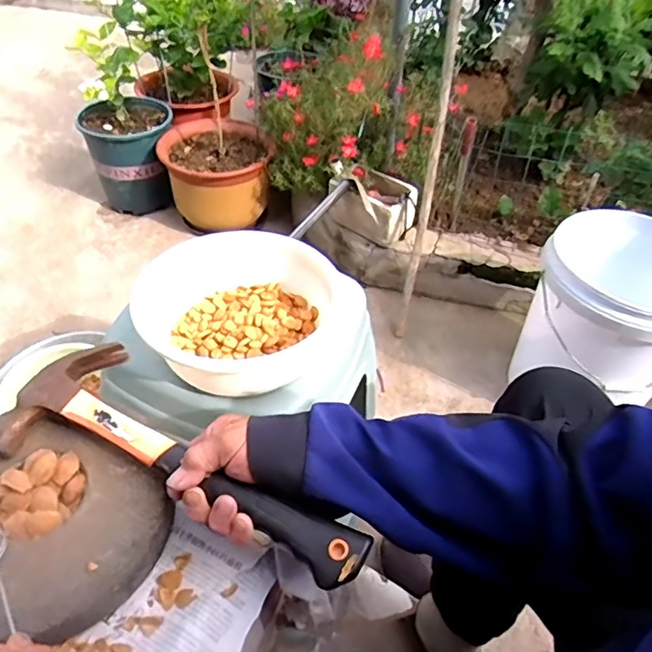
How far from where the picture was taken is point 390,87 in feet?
4.09

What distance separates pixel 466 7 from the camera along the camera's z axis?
2317mm

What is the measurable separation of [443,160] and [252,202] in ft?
1.67

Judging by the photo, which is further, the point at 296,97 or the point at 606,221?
the point at 296,97

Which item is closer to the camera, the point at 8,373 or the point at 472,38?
the point at 8,373

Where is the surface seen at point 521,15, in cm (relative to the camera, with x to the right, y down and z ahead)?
(86.4, -137.1, 242.3)

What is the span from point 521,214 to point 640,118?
0.97 meters

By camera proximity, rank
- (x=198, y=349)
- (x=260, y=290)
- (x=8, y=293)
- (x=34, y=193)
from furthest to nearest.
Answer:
(x=34, y=193)
(x=8, y=293)
(x=260, y=290)
(x=198, y=349)

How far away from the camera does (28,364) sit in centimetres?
108.9

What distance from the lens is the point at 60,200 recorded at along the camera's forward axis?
5.321 ft

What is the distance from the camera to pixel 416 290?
1291 mm

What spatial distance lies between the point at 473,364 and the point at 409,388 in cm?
19.6

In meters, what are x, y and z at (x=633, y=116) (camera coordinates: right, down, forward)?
(1.159, -0.791, 2.070)

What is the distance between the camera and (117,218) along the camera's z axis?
5.181 feet

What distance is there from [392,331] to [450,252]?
265 mm

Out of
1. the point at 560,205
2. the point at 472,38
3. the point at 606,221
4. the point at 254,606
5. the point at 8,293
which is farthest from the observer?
the point at 472,38

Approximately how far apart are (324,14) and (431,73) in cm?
47.7

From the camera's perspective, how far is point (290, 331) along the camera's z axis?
1.975ft

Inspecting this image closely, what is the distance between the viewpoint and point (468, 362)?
122.1cm

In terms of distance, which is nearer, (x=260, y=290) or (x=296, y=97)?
(x=260, y=290)

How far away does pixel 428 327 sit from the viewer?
49.15 inches

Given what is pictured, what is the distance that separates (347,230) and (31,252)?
2.807 ft

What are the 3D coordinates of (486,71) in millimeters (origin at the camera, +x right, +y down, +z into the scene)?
(715, -1134, 2450)
